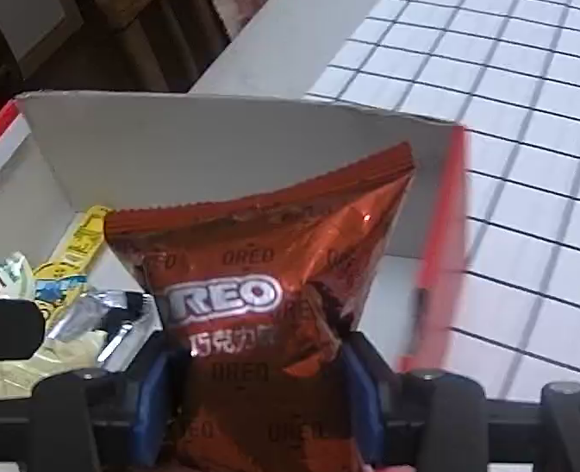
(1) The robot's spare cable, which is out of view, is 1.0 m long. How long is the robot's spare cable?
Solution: 1.0 m
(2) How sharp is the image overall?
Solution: Somewhat soft and blurry
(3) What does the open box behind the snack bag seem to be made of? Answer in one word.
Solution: Cardboard
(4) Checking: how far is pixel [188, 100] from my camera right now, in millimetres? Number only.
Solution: 339
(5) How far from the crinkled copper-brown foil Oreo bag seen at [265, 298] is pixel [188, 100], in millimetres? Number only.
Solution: 237
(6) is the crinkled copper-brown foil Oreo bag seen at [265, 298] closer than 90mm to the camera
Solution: no
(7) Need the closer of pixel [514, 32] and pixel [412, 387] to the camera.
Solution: pixel [412, 387]
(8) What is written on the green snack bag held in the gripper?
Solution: The bag held in the gripper is a coppery reddish-brown, not green, and the visible letters of its main logo read "REO".
